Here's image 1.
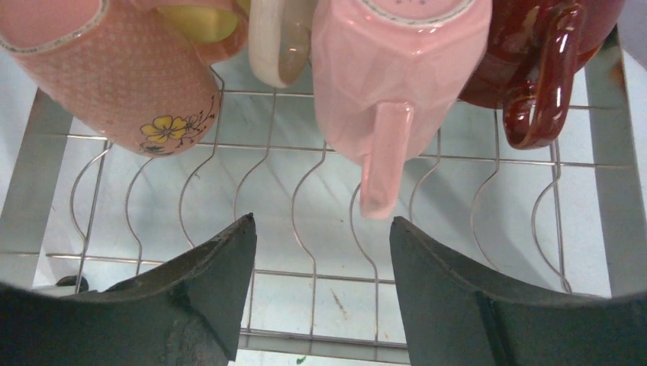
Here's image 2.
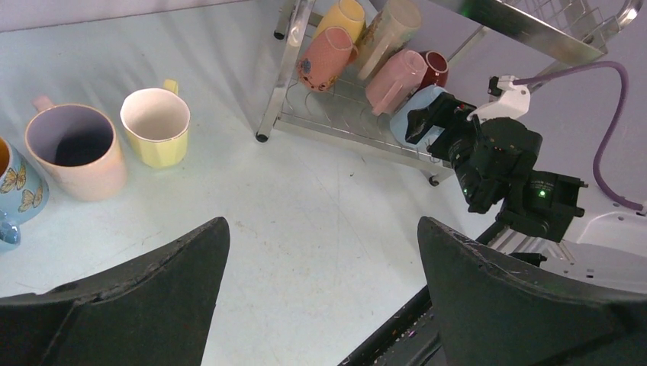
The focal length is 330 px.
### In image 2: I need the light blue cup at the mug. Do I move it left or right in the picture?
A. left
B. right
B

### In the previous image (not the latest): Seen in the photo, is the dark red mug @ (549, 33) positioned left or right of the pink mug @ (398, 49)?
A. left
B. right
B

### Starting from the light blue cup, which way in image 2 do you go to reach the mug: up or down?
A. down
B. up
B

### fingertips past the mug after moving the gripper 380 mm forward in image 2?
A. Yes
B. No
A

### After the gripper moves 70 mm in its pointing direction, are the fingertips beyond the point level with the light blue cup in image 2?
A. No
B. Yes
A

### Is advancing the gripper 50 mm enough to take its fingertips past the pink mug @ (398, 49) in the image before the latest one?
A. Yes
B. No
A

